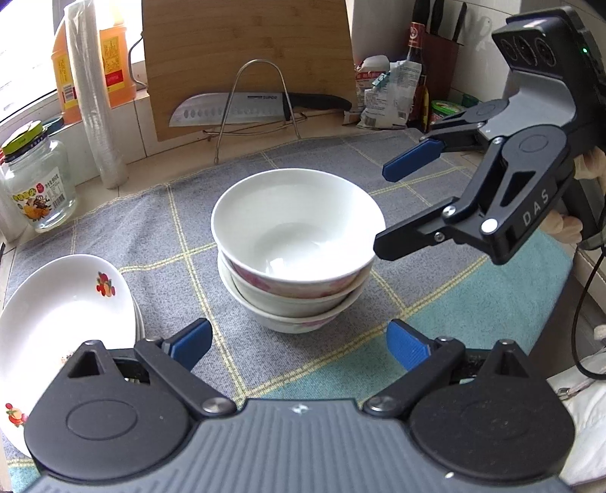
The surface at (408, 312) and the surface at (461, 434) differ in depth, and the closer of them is the surface at (461, 434).
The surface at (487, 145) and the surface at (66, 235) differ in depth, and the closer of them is the surface at (487, 145).
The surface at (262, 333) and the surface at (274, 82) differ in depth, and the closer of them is the surface at (262, 333).
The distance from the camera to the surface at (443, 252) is 29 centimeters.
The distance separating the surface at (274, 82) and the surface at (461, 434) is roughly 45 centimeters.
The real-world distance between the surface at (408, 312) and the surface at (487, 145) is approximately 15 centimeters.
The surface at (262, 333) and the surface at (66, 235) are 30 centimeters apart.
